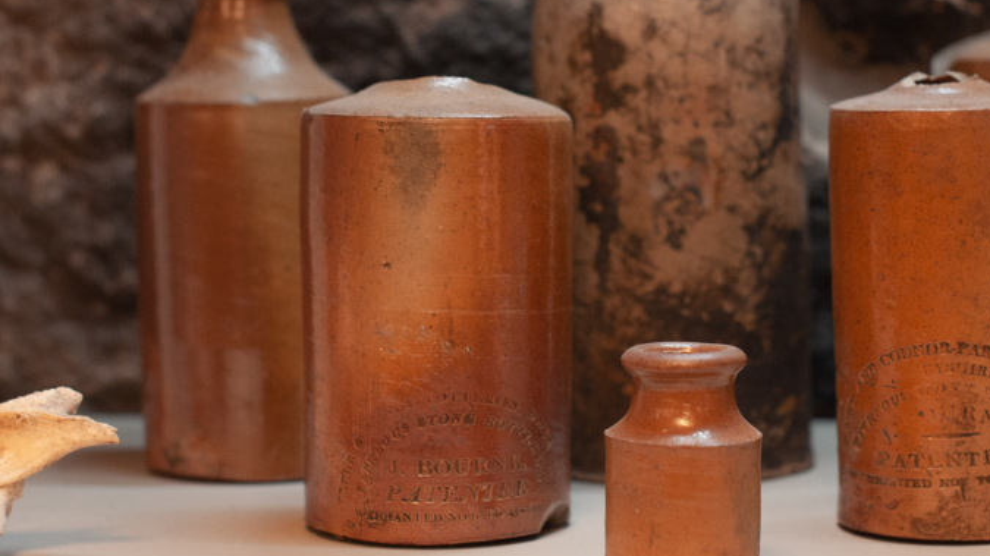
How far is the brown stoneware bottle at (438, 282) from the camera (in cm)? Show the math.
Endpoints: (435, 77), (435, 546)
Actual size ≈ 14.7 cm
Size in the image = 546 − 77 = 469 px
Focal length ≈ 3120 px
Depth = focal length × actual size ÷ size in the image = 3120 × 14.7 ÷ 469 = 97.8 cm
